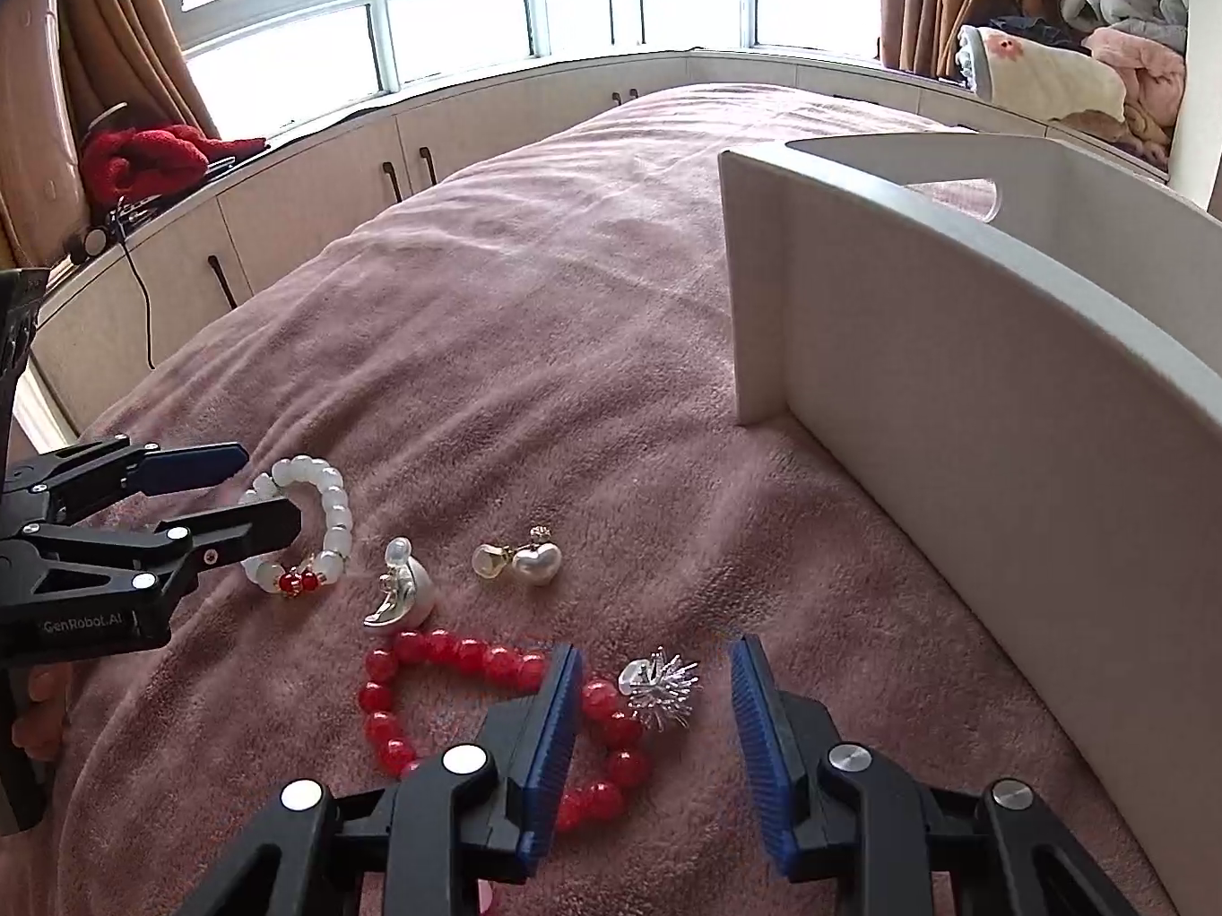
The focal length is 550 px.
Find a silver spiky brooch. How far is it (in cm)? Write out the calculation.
Pixel: (662, 686)
Edge pixels: (620, 674), (693, 704)
Apparent size = √((693 - 620)² + (704 - 674)²) = 79 px
Real size ≈ 1.9 cm
Distance from the camera = focal length × real size / apparent size = 550 × 1.9 / 79 = 13.2 cm
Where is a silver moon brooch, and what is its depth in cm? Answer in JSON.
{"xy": [403, 599], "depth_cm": 14.7}
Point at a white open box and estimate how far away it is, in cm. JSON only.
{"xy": [1063, 419], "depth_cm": 7.5}
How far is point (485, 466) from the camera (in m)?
0.176
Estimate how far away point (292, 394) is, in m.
0.213
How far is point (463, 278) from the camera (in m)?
0.254
